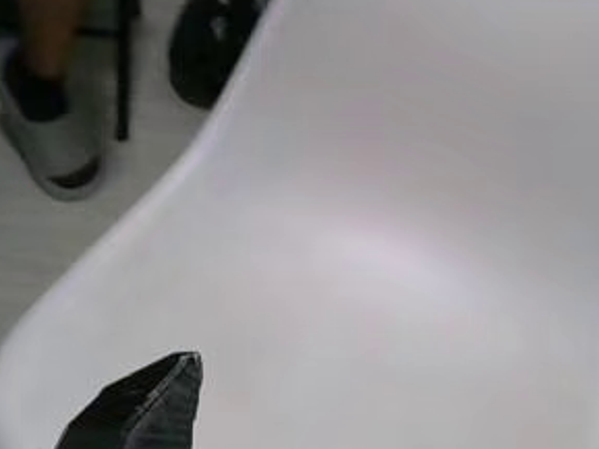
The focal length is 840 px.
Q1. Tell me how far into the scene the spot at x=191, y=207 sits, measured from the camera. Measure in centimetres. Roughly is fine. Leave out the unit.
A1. 67

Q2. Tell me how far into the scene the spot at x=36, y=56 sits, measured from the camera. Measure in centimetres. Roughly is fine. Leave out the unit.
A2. 103

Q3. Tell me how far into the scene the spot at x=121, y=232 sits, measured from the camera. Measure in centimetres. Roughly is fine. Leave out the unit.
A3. 63

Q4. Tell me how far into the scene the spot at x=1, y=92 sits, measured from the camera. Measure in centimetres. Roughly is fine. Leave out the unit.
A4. 108

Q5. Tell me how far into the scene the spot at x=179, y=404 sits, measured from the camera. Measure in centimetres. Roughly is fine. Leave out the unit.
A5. 11

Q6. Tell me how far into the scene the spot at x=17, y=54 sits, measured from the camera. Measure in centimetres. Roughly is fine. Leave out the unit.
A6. 106

